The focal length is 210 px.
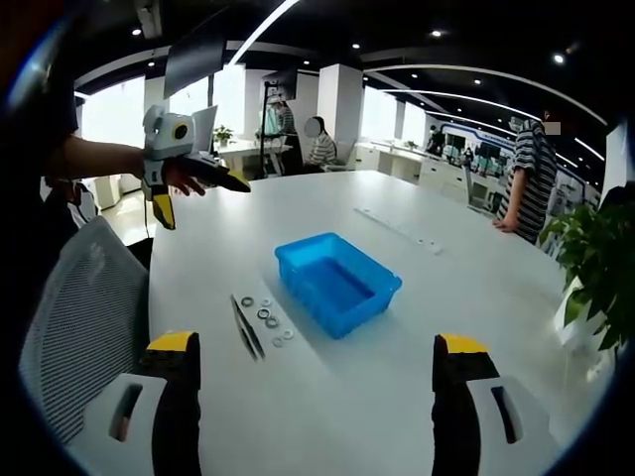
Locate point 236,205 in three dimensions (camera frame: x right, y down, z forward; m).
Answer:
(-0.255, -0.115, 0.607)

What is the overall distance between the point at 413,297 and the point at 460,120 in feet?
22.063

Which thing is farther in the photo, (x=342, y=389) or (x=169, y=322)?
(x=169, y=322)

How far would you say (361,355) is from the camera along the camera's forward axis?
0.227 meters

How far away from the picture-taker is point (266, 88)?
1.566m

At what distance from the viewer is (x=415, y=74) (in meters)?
3.252

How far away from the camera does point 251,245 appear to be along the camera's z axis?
42.2 centimetres

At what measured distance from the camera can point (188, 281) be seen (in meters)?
0.309

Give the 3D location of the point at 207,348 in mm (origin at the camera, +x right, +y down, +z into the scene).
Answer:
(-139, 132, 211)

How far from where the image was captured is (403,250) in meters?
0.447

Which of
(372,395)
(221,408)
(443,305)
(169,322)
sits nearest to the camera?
(221,408)

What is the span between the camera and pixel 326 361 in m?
0.219

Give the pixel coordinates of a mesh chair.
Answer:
(69,337)

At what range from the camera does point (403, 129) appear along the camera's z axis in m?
4.838

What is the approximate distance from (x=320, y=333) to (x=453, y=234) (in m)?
0.523

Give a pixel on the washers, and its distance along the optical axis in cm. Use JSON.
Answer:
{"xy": [269, 321], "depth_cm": 26.4}

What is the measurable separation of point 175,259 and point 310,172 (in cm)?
222.7

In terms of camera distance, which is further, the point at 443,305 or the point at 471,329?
the point at 443,305

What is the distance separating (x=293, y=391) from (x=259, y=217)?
0.445m
